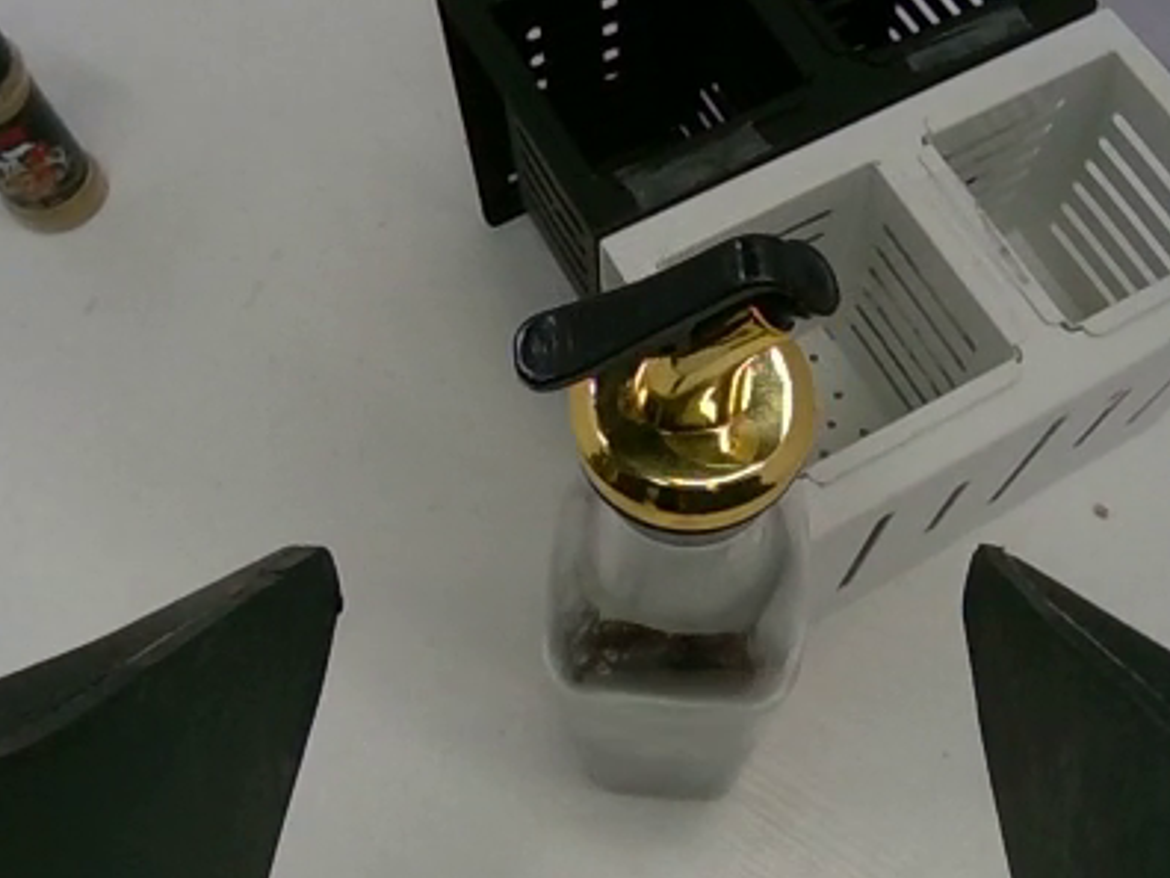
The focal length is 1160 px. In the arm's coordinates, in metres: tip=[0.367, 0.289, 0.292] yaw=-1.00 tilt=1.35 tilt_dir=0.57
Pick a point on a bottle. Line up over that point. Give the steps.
Bottle: pixel (683, 613)
Where the gripper would land: (651, 856)
Gap right in the picture ≈ 0.006 m
Gap up in the picture ≈ 0.016 m
Picture right, in the arm's axes = (cos(yaw), sin(yaw)) = (cos(-1.00), sin(-1.00)) = (0.540, -0.841)
Picture up, in the arm's axes = (-sin(yaw), cos(yaw)) = (0.841, 0.540)
Move = gap right × picture right + gap up × picture up = 0.006 × (0.540, -0.841) + 0.016 × (0.841, 0.540) = (0.017, 0.004) m
Goal = tip + move = (0.367, 0.289) + (0.017, 0.004) = (0.384, 0.293) m
Length of the move = √(0.017² + 0.004²) = 0.017 m
Lined up already (within 0.02 m)? 0.017 < 0.02, so yes
